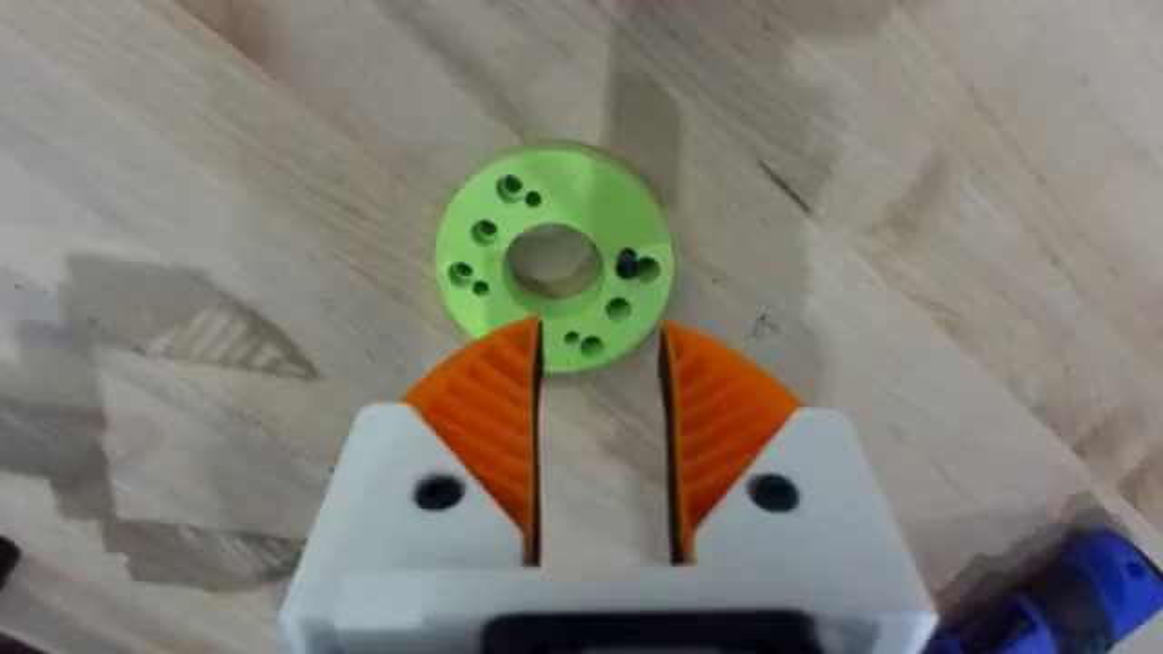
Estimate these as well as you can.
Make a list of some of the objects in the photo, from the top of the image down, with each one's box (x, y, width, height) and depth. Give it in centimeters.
1. green ring with holes: [434, 144, 240, 228]; 23.1 cm
2. black object: [616, 247, 24, 33]; 24.1 cm
3. blue plastic tool: [927, 529, 236, 125]; 29.1 cm

